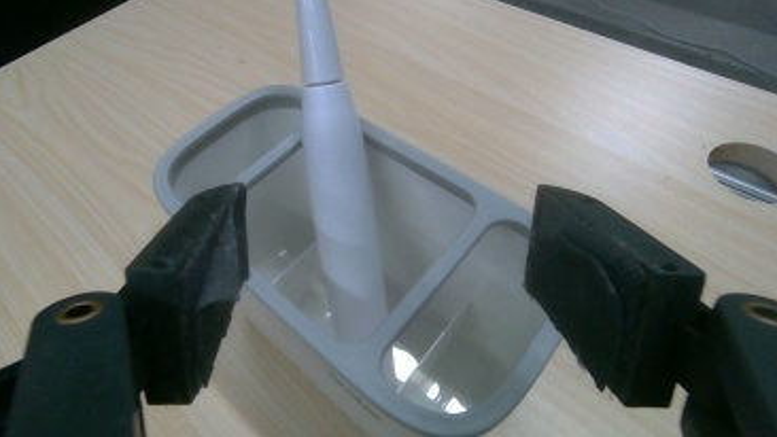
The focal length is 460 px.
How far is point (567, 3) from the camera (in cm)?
163.2
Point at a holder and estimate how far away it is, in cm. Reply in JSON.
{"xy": [204, 147], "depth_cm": 19.0}
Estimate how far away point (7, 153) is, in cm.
34.6
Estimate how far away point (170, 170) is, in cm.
17.3
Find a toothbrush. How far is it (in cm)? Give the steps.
Pixel: (336, 170)
Endpoints: (302, 138), (358, 130)
Apparent size = sqrt((358 - 302)^2 + (138 - 130)^2) = 57 px
Real size: about 2.1 cm
Distance = focal length * real size / apparent size = 460 * 2.1 / 57 = 16.9 cm
